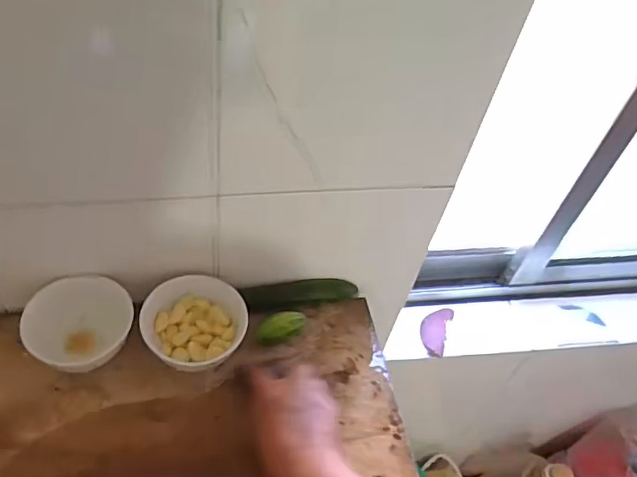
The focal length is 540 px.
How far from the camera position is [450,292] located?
3.123 ft

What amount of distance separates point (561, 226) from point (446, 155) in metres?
0.363

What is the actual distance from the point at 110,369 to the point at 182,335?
0.269 feet

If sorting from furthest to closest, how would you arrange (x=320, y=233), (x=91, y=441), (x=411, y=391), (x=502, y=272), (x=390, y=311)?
(x=411, y=391)
(x=502, y=272)
(x=390, y=311)
(x=320, y=233)
(x=91, y=441)

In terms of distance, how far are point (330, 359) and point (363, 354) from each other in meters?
0.037

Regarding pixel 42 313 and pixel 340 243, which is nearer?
pixel 42 313

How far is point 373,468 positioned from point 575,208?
0.490m

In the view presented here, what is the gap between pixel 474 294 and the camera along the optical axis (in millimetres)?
941

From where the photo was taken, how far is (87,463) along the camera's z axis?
1.588 feet

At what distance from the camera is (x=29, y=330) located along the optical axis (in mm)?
507

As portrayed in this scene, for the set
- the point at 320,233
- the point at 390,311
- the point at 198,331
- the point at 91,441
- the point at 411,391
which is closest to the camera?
the point at 91,441

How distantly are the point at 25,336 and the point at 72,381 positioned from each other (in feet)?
0.220

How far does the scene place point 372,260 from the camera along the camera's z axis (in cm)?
66.7

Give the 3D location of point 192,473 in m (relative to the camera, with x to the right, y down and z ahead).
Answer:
(-0.118, 0.220, 0.486)

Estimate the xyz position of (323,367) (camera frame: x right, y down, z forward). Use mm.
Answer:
(4, 141, 586)

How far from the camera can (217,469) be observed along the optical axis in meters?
0.487

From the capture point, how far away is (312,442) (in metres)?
0.480

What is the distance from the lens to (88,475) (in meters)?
0.477

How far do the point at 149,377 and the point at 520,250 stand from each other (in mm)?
620

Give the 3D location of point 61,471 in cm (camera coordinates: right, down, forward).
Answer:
(-24.2, 22.1, 47.5)

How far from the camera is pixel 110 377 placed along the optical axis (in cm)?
53.2

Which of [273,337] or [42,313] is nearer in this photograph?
[42,313]

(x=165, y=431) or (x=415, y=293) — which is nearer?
(x=165, y=431)
